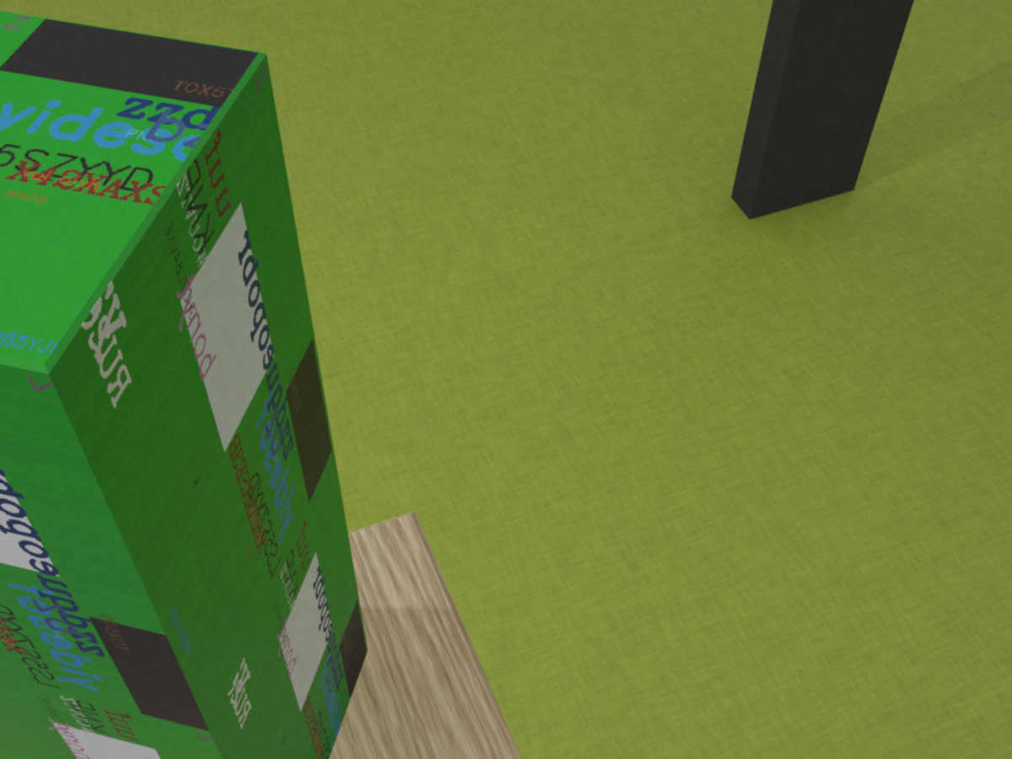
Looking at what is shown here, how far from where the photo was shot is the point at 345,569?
297mm

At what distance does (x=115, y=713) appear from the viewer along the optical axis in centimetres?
22.5

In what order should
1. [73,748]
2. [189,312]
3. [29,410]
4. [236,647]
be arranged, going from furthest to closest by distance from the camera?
1. [73,748]
2. [236,647]
3. [189,312]
4. [29,410]

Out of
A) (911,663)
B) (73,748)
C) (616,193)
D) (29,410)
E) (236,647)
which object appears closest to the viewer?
(29,410)

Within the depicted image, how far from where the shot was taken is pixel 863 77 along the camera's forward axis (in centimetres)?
161.2

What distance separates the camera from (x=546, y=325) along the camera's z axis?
1597 millimetres

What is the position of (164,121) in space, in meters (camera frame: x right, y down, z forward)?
(-0.052, -0.039, 0.171)

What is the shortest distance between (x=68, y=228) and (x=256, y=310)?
5.0cm

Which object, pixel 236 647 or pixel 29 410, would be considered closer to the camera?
pixel 29 410

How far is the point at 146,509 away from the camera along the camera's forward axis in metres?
0.173

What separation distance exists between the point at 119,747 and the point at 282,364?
92 millimetres

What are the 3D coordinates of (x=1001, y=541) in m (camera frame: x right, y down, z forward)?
(0.602, 0.197, 1.372)

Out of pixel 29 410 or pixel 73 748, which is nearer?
pixel 29 410

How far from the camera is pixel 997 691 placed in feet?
4.085

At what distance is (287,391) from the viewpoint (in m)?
0.226

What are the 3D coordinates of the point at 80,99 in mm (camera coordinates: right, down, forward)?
(-66, -43, 174)

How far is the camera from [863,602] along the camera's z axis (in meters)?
1.315

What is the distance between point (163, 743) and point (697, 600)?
1.137 meters

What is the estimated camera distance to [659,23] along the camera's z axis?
2106 millimetres

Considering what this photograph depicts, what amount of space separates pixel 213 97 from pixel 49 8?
219.5 cm

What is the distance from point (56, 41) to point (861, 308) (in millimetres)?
1559

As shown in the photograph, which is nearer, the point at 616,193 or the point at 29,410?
the point at 29,410

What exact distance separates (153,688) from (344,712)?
125 mm
